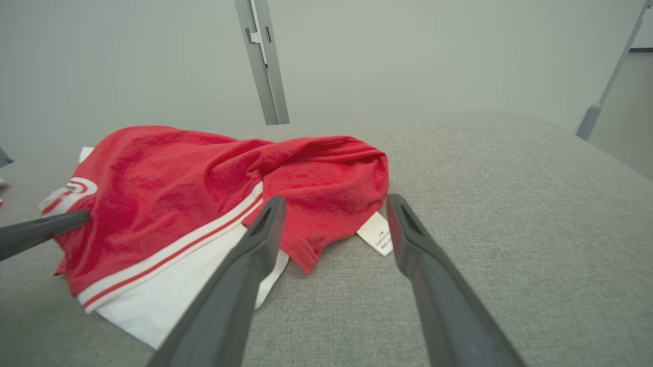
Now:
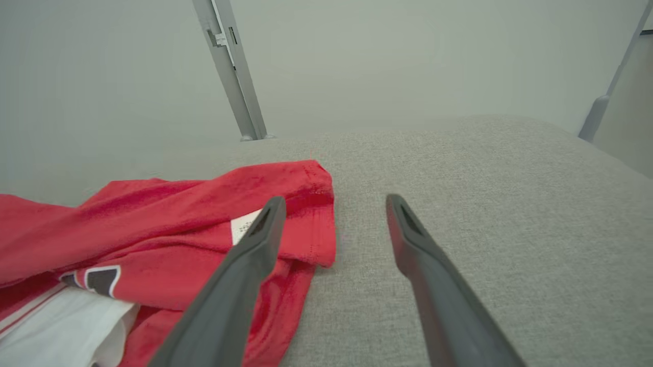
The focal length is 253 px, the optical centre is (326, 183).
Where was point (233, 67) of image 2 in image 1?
[265, 65]
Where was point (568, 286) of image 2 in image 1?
[543, 215]
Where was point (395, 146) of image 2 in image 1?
[413, 128]
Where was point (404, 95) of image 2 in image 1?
[416, 94]
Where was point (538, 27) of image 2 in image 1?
[538, 39]
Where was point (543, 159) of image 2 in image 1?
[533, 140]
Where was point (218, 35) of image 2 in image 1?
[254, 34]
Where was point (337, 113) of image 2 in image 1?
[355, 109]
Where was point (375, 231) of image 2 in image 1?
[402, 181]
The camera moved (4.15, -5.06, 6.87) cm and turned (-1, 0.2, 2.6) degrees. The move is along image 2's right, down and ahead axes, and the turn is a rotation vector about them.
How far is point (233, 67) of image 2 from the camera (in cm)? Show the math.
Match in image 1: (265, 65)
Lens distortion: small
Without the rotation = (265, 65) rotated by (1, -0.2, -2.6) degrees = (258, 62)
Shift in x = 258 − 233 = 25 px
Pixels from centre = 258 − 326 = -68 px
Depth = (focal length × move right − pixels from centre × move ahead) ÷ shift = (253 × 4.15 − (-68) × 6.87) ÷ 25 = (1049.95 − (-467.16)) ÷ 25 = 1517.11 ÷ 25 = 60.7 cm
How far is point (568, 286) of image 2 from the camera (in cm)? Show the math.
Match in image 1: (543, 215)
Lens distortion: too large to triangulate
Estimated depth ≈ 15.8 cm
